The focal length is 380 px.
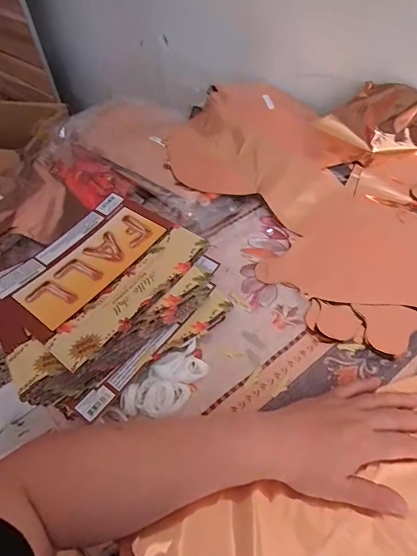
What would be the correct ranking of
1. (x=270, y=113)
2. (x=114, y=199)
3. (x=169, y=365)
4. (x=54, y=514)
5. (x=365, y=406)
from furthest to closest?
(x=270, y=113) > (x=114, y=199) > (x=169, y=365) > (x=365, y=406) > (x=54, y=514)

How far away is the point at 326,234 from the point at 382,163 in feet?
0.54

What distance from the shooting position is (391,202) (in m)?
0.53

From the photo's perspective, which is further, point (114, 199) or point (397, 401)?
point (114, 199)

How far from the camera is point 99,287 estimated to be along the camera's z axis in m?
0.41

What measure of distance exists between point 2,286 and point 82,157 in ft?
0.78

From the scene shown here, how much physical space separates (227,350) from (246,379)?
1.57 inches

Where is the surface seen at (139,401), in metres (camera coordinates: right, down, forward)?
(-0.067, 0.120, 0.370)

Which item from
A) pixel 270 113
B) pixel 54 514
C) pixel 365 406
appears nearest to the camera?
pixel 54 514

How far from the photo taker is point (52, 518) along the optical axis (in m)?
0.28

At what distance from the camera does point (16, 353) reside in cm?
36.6

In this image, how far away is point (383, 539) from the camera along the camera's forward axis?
301 millimetres

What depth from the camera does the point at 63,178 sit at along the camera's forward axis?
569mm

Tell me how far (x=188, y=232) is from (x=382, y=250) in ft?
0.83

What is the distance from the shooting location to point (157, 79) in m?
0.94

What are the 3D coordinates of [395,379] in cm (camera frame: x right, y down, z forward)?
(18.8, 10.2, 38.1)

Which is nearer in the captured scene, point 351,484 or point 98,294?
point 351,484

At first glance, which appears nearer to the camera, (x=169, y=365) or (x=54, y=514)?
(x=54, y=514)

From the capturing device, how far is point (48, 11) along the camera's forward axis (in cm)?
110.9

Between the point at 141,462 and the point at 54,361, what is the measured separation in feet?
0.42

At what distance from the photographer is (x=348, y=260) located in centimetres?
47.7

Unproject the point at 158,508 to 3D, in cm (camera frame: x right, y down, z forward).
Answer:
(-4.0, 18.3, 30.2)

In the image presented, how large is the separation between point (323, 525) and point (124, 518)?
0.529 ft
